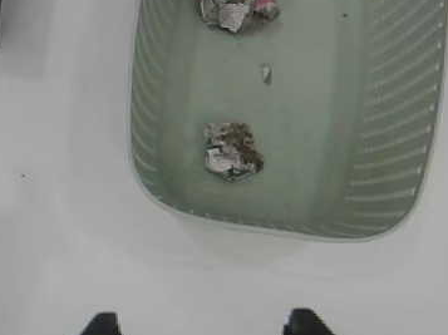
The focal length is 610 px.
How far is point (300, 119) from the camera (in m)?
0.399
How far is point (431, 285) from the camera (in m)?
0.394
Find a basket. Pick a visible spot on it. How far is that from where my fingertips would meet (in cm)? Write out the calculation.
Where the fingertips would meet: at (199, 328), depth ≈ 12.1 cm
Basket: at (344, 122), depth ≈ 40.0 cm
Forward = object depth − fingertip depth = 40.0 − 12.1 = 27.9 cm
Right of the fingertips ≈ 9.1 cm
Down from the fingertips ≈ -7.6 cm
Total distance = √(forward² + right² + down²) = √(27.9² + 9.1² + (-7.6)²) = 30.3 cm
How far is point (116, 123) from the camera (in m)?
0.391
